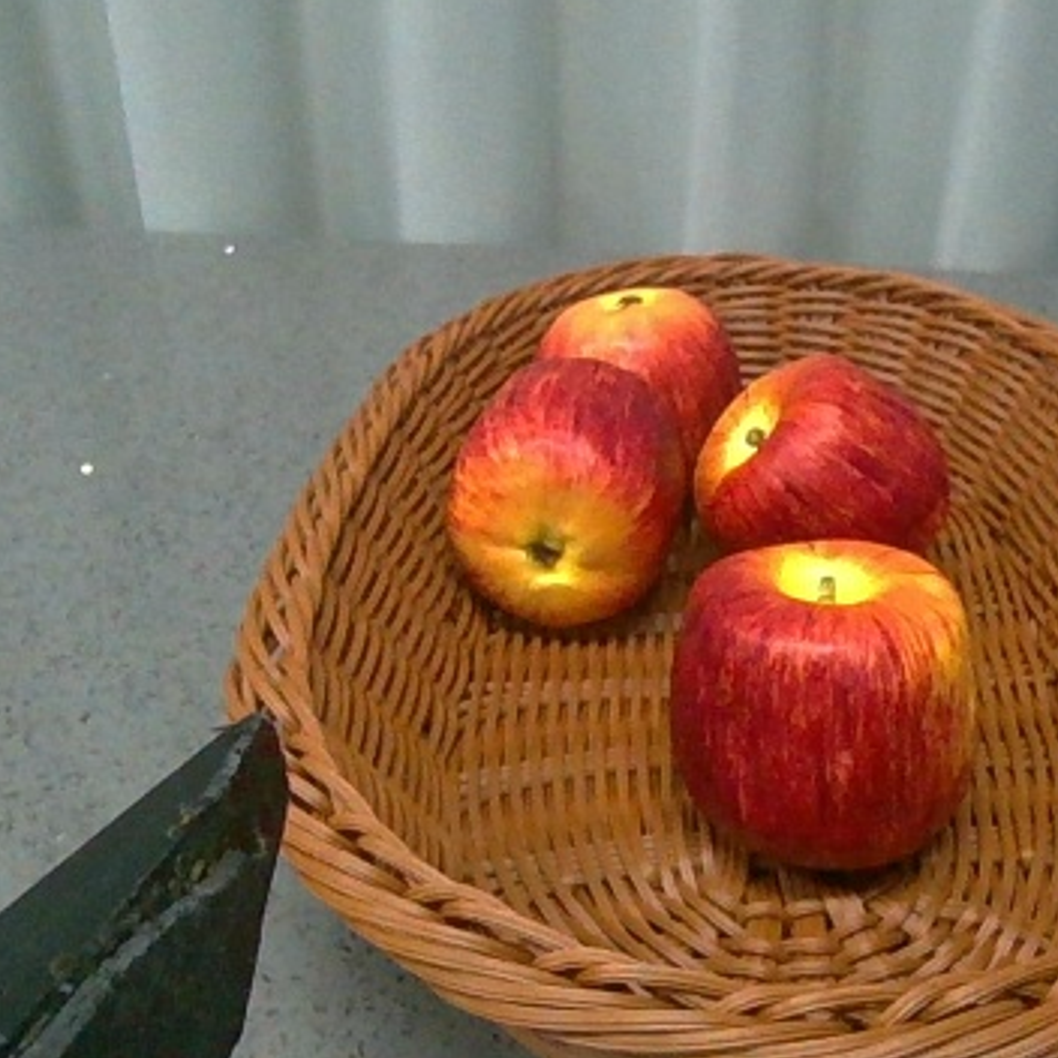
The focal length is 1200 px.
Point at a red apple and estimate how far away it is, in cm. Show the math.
Pixel: (819, 452)
Endpoints: (702, 449), (942, 453)
Apparent size = sqrt((942 - 702)**2 + (453 - 449)**2) = 240 px
Physical size ~ 6.7 cm
Distance from the camera = focal length * physical size / apparent size = 1200 * 6.7 / 240 = 33.5 cm
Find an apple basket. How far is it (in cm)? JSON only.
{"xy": [497, 825], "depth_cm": 27.5}
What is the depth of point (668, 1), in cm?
61.8
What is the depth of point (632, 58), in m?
0.647
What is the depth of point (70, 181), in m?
0.724
